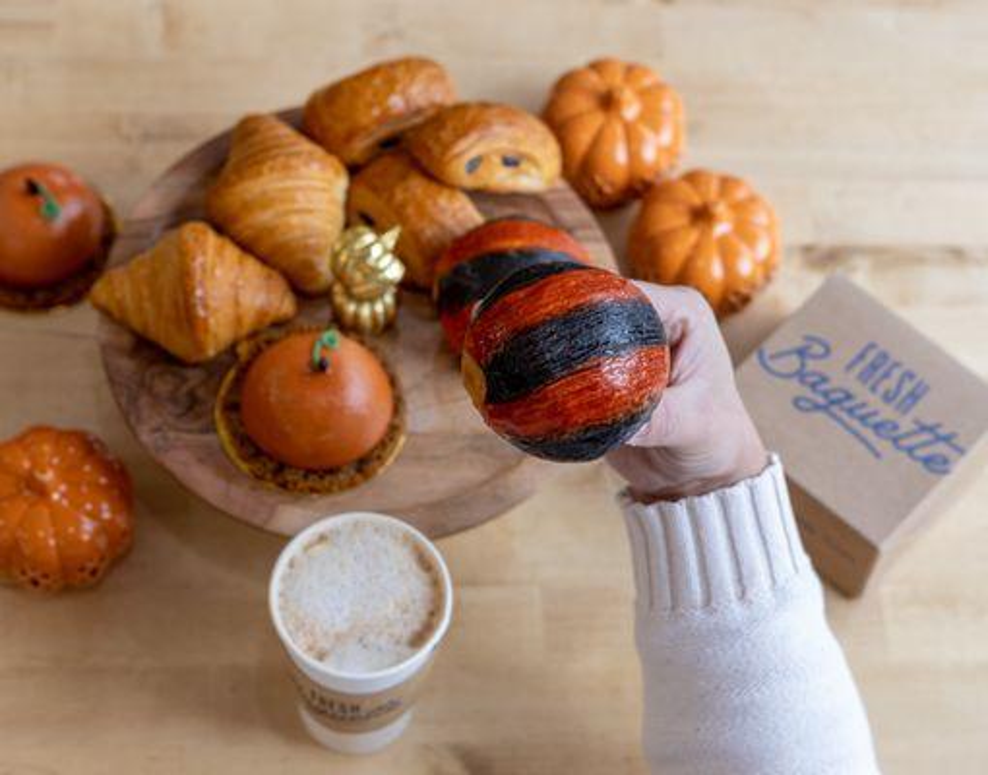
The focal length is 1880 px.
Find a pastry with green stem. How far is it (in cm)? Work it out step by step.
Position in the image: (310, 411)
Endpoints: (217, 398), (403, 423)
Apparent size = √((403 − 217)² + (423 − 398)²) = 188 px
True size ≈ 9.9 cm
Depth = focal length × true size ÷ apparent size = 1880 × 9.9 ÷ 188 = 99.0 cm
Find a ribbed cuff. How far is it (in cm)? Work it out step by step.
Position in the image: (715, 545)
Endpoints: (634, 566), (795, 524)
Apparent size = √((795 − 634)² + (566 − 524)²) = 166 px
True size ≈ 8.2 cm
Depth = focal length × true size ÷ apparent size = 1880 × 8.2 ÷ 166 = 92.9 cm
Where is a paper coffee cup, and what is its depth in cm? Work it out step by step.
Position in the image: (357, 692)
Endpoints: (357, 752), (361, 512)
Apparent size = √((361 − 357)² + (752 − 512)²) = 240 px
True size ≈ 11.8 cm
Depth = focal length × true size ÷ apparent size = 1880 × 11.8 ÷ 240 = 92.4 cm
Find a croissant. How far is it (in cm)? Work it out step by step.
Position in the image: (194, 293)
Endpoints: (90, 291), (293, 297)
Apparent size = √((293 − 90)² + (297 − 291)²) = 203 px
True size ≈ 10.9 cm
Depth = focal length × true size ÷ apparent size = 1880 × 10.9 ÷ 203 = 100.9 cm
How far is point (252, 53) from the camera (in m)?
1.218
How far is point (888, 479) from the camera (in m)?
1.027
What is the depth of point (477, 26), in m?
1.255
